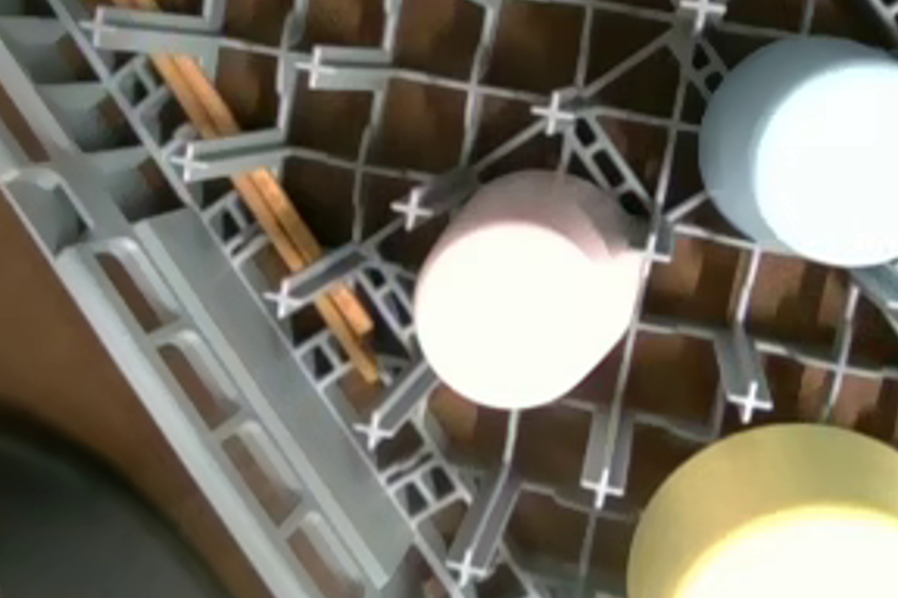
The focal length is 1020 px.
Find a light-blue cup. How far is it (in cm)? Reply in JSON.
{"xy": [830, 151], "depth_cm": 27.6}
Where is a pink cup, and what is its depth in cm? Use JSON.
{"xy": [525, 291], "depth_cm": 29.8}
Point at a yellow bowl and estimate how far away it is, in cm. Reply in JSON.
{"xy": [790, 596], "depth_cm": 30.7}
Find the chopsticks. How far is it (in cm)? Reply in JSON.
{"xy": [213, 110], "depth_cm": 40.6}
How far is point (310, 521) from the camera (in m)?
0.364
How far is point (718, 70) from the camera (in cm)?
37.1
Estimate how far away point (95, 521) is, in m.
0.454
